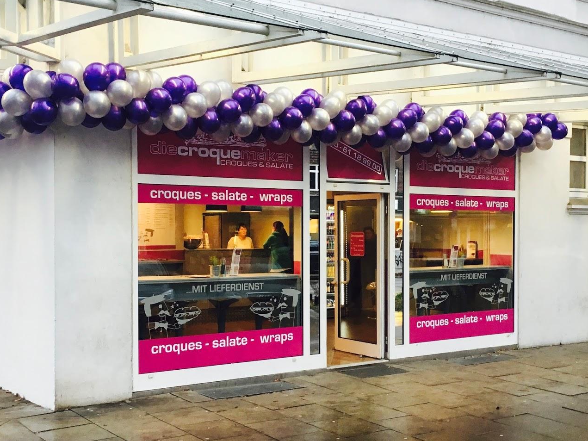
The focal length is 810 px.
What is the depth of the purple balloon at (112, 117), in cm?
789.8
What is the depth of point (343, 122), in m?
9.297
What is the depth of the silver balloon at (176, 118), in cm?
811.7
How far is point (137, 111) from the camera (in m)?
7.898
